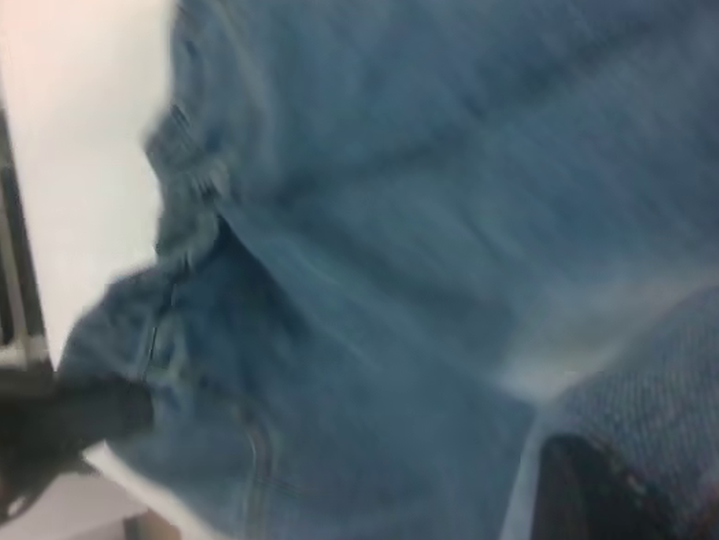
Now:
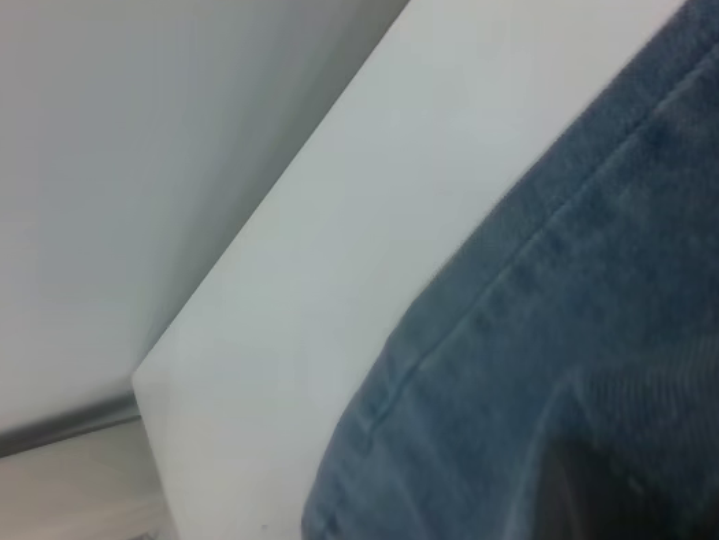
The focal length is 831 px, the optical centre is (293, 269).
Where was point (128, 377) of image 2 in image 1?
out of view
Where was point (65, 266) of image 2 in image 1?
out of view
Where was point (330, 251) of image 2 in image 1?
out of view
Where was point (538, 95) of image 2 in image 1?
out of view
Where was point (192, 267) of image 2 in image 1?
out of view
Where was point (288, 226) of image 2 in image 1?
out of view
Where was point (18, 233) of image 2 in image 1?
out of view
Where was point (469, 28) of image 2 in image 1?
out of view
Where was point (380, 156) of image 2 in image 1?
out of view
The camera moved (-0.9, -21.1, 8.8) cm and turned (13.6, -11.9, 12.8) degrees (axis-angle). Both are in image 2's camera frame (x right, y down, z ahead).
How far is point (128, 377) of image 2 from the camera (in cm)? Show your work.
Match in image 1: out of view, so can't triangulate
Estimated depth ≈ 92.4 cm
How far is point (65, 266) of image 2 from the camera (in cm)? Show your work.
Match in image 1: out of view, so can't triangulate
Estimated depth ≈ 51.8 cm
